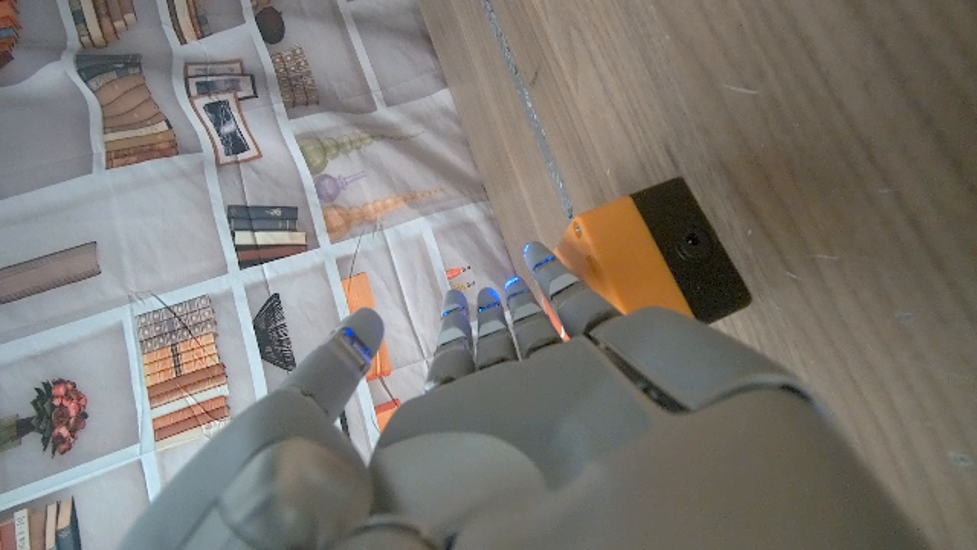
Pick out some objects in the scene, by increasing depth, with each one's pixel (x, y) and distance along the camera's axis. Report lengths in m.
1. orange and black box: [654, 246]; 0.168 m
2. bookshelf print fabric: [196, 194]; 0.549 m

